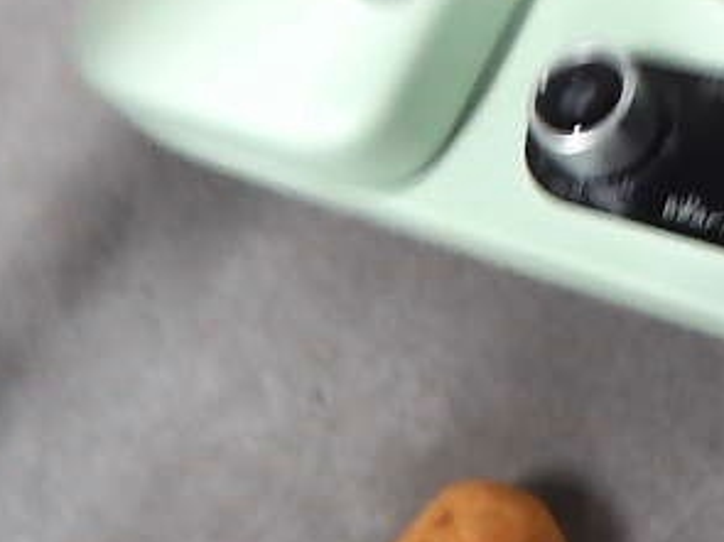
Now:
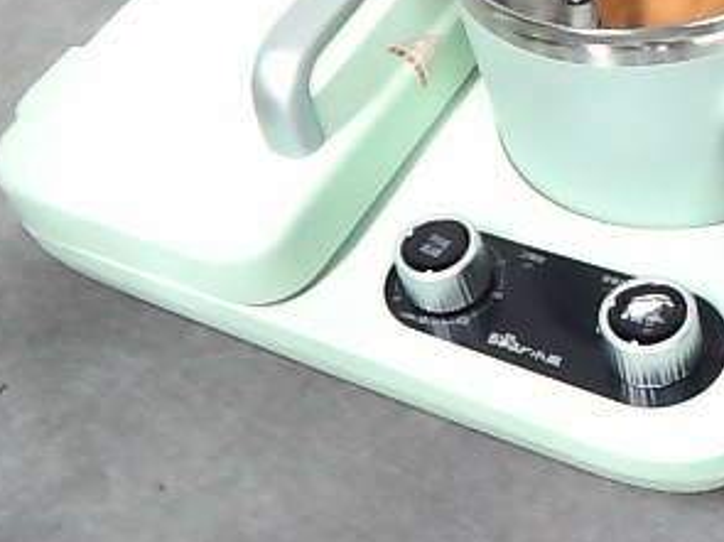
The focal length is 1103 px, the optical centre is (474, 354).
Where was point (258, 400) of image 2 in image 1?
[411, 285]
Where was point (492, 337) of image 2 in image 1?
[669, 203]
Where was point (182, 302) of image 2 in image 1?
[303, 187]
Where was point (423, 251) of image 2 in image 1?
[564, 103]
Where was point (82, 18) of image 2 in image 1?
out of view
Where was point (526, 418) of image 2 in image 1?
out of view
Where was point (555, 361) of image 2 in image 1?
out of view
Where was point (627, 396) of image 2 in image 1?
out of view
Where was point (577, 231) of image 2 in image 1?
out of view
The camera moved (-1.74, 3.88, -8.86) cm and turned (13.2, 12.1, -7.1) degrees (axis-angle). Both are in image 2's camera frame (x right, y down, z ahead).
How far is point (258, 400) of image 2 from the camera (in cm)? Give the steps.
Same point in image 1: (411, 285)
Lens distortion: small
Corrected for the turn = (411, 285) rotated by (-13.2, -12.1, 7.1) degrees = (162, 521)
Shift in y = 521 - 400 = 121 px
Pixels from centre = 521 - 354 = 167 px
Depth = (focal length * move down - pixels from centre * move ahead) / shift = (1103 * 3.88 - 167 * (-8.86)) / 121 = (4279.64 - (-1479.62)) / 121 = 5759.26 / 121 = 47.6 cm
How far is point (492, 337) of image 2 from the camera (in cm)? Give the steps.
Same point in image 1: (669, 203)
Lens distortion: small
Corrected for the turn = (669, 203) rotated by (-13.2, -12.1, 7.1) degrees = (434, 469)
Shift in y = 469 - 337 = 132 px
Pixels from centre = 469 - 354 = 115 px
Depth = (focal length * move down - pixels from centre * move ahead) / shift = (1103 * 3.88 - 115 * (-8.86)) / 132 = (4279.64 - (-1018.9)) / 132 = 5298.54 / 132 = 40.1 cm
